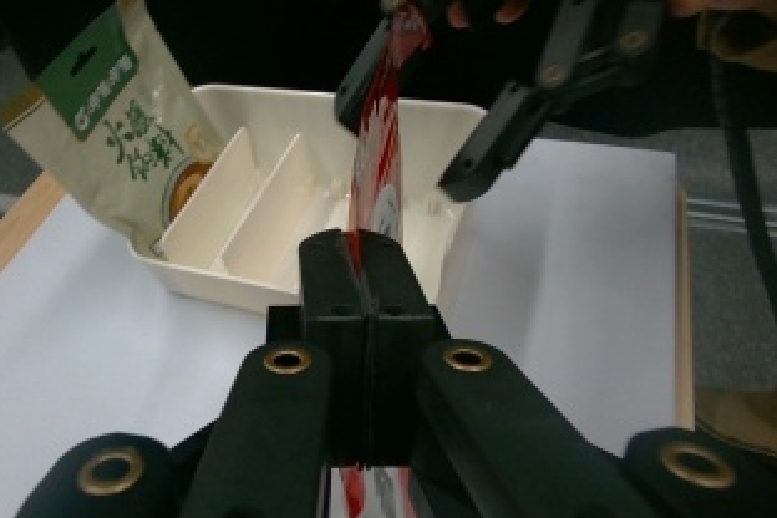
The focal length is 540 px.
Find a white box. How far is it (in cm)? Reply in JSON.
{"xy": [270, 197], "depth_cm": 38.4}
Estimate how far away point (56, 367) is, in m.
0.395
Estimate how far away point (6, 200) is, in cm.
161.1
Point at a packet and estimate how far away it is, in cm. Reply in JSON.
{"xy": [108, 123], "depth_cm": 34.9}
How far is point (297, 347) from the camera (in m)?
0.083
